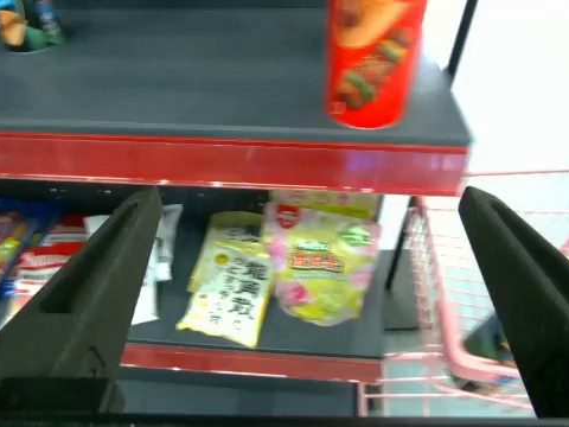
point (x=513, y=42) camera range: 2.57 meters
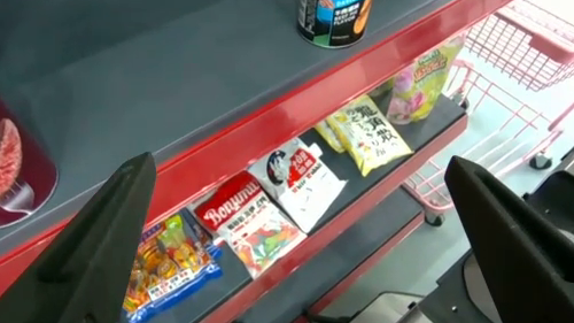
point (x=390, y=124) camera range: 0.87 meters
